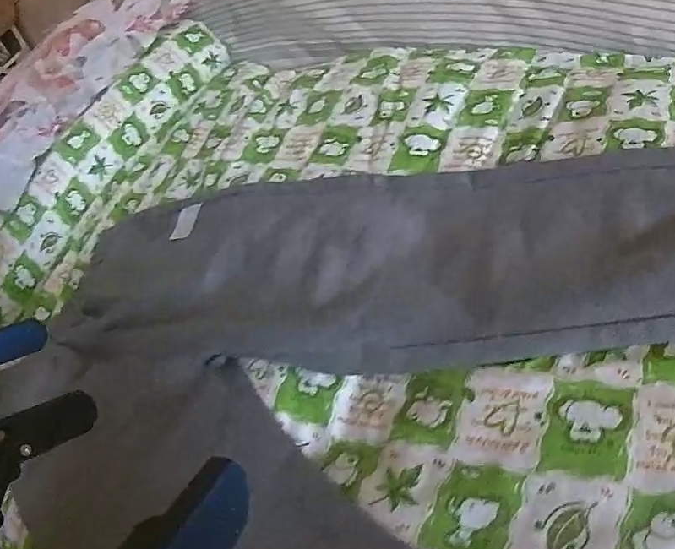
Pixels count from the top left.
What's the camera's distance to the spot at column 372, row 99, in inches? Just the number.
17.0
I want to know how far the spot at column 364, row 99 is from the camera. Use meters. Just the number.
0.436
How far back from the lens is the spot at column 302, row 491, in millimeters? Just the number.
243
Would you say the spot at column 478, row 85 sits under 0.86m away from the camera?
Yes
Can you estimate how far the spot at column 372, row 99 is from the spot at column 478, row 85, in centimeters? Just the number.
9.1
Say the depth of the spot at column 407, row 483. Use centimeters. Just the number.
22.1
